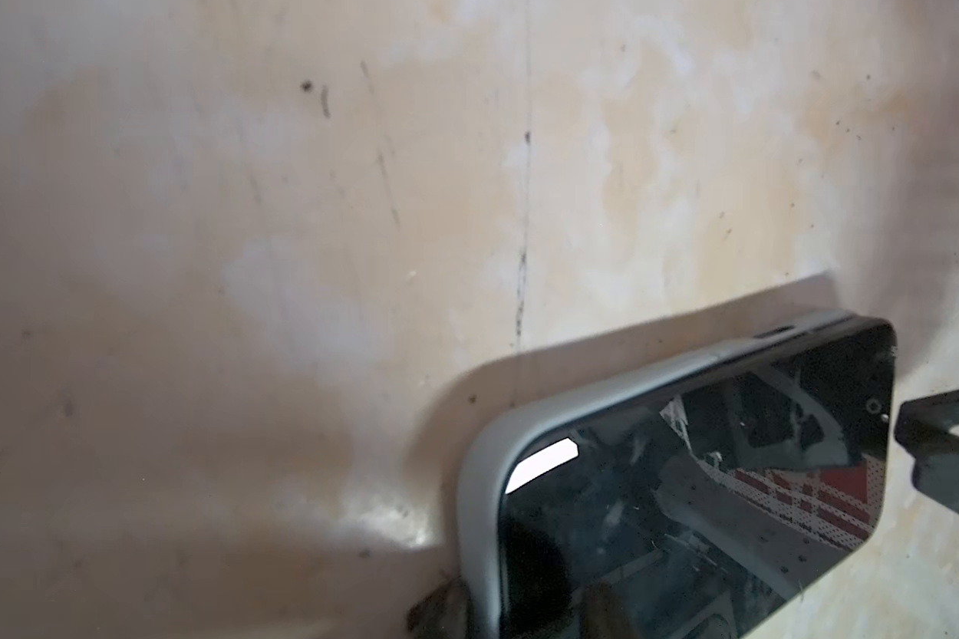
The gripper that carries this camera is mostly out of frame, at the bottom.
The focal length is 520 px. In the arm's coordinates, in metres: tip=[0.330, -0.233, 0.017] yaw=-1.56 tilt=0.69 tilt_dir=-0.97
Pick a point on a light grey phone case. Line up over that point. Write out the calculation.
Light grey phone case: pixel (482, 504)
Where the gripper would land: (518, 620)
Gap right in the picture ≈ -0.007 m
Gap up in the picture ≈ 0.022 m
Picture right, in the arm's axes = (cos(yaw), sin(yaw)) = (cos(-1.56), sin(-1.56)) = (0.011, -1.000)
Picture up, in the arm's axes = (-sin(yaw), cos(yaw)) = (1.000, 0.011)
Move = gap right × picture right + gap up × picture up = -0.007 × (0.011, -1.000) + 0.022 × (1.000, 0.011) = (0.022, 0.007) m
New position = tip + move = (0.330, -0.233) + (0.022, 0.007) = (0.352, -0.226) m
Length of the move = √(0.022² + 0.007²) = 0.023 m
Lined up already (within 0.02 m)? 0.023 ≥ 0.02, so no
